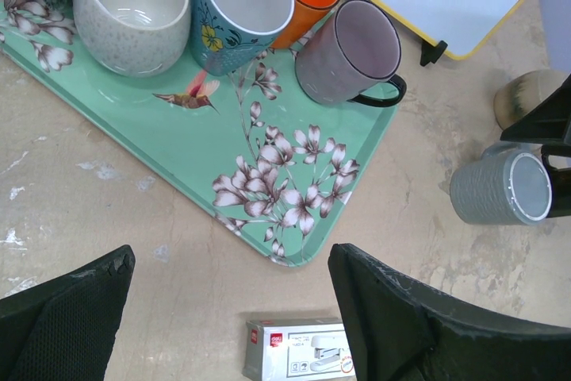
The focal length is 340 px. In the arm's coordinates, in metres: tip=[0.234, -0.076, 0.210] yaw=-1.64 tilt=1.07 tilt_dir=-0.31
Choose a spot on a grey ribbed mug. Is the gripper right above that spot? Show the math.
Grey ribbed mug: at (500, 186)
Where the gripper would land: (165, 256)
Gap right in the image ≈ 0.406 m
Gap up in the image ≈ 0.089 m
Image right, in the arm's axes = (cos(yaw), sin(yaw)) = (cos(-1.64), sin(-1.64)) = (-0.069, -0.998)
Image up, in the arm's axes = (-sin(yaw), cos(yaw)) = (0.998, -0.069)
Move = gap right × image right + gap up × image up = 0.406 × (-0.069, -0.998) + 0.089 × (0.998, -0.069) = (0.061, -0.411) m
Goal = tip + move = (0.234, -0.076) + (0.061, -0.411) = (0.295, -0.487) m
Length of the move = √(0.061² + (-0.411)²) = 0.416 m
Lined up (within 0.02 m)? 0.416 ≥ 0.02, so no
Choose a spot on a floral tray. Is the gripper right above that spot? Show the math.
Floral tray: at (264, 154)
Where the gripper would land: (165, 256)
Gap right in the image ≈ 0.100 m
Gap up in the image ≈ 0.112 m
Image right, in the arm's axes = (cos(yaw), sin(yaw)) = (cos(-1.64), sin(-1.64)) = (-0.069, -0.998)
Image up, in the arm's axes = (-sin(yaw), cos(yaw)) = (0.998, -0.069)
Move = gap right × image right + gap up × image up = 0.100 × (-0.069, -0.998) + 0.112 × (0.998, -0.069) = (0.105, -0.108) m
Goal = tip + move = (0.234, -0.076) + (0.105, -0.108) = (0.339, -0.184) m
Length of the move = √(0.105² + (-0.108)²) = 0.151 m
Lined up (within 0.02 m)? 0.151 ≥ 0.02, so no
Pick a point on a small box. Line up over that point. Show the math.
Small box: at (299, 347)
Where the gripper would land: (165, 256)
Gap right in the image ≈ 0.127 m
Gap up in the image ≈ -0.087 m
Image right, in the arm's axes = (cos(yaw), sin(yaw)) = (cos(-1.64), sin(-1.64)) = (-0.069, -0.998)
Image up, in the arm's axes = (-sin(yaw), cos(yaw)) = (0.998, -0.069)
Move = gap right × image right + gap up × image up = 0.127 × (-0.069, -0.998) + (-0.087) × (0.998, -0.069) = (-0.096, -0.121) m
Goal = tip + move = (0.234, -0.076) + (-0.096, -0.121) = (0.138, -0.197) m
Length of the move = √((-0.096)² + (-0.121)²) = 0.154 m
Lined up before the move (within 0.02 m)? 0.154 ≥ 0.02, so no
